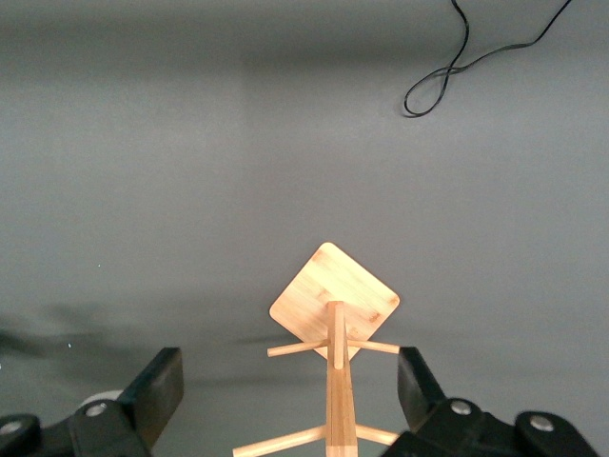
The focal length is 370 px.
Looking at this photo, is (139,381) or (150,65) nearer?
(139,381)

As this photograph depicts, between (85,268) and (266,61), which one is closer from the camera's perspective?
(266,61)

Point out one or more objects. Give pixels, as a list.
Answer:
- rack (334, 315)

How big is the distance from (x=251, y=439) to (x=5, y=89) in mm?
726

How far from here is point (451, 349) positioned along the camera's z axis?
0.621m

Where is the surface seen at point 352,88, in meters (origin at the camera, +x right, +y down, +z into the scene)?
(0.070, -0.221, 0.571)

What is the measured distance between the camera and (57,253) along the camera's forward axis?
2.068 feet

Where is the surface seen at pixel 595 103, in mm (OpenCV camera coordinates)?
(440, -193, 557)

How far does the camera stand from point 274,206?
0.601m

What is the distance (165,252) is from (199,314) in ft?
0.396

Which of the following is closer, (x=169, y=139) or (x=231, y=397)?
(x=169, y=139)

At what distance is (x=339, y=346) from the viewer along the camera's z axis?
381 millimetres

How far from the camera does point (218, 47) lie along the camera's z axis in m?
0.572

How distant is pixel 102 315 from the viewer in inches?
25.27

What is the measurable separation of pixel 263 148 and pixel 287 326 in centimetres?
29.6

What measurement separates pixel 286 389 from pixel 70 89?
0.618 meters

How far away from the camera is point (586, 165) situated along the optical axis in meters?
0.570

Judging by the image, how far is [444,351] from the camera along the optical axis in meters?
0.622
